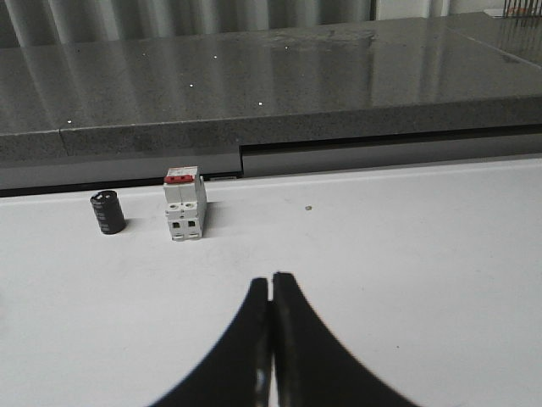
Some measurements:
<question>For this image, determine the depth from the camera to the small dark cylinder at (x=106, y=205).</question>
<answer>The small dark cylinder at (x=106, y=205) sits about 485 millimeters away.</answer>
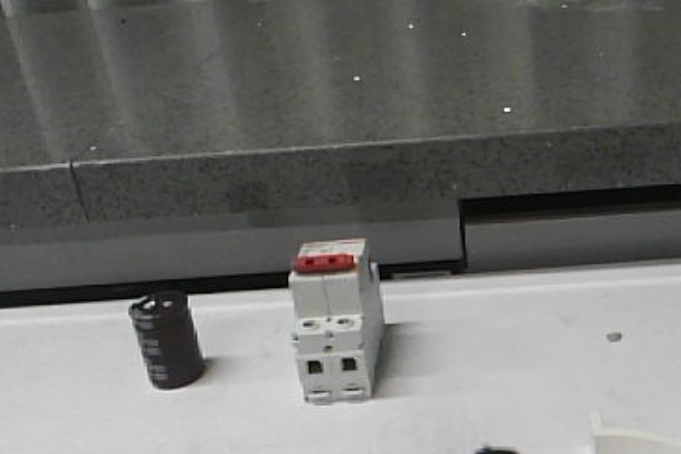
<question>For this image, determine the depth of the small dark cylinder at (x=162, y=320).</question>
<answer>The small dark cylinder at (x=162, y=320) sits about 481 millimeters away.</answer>
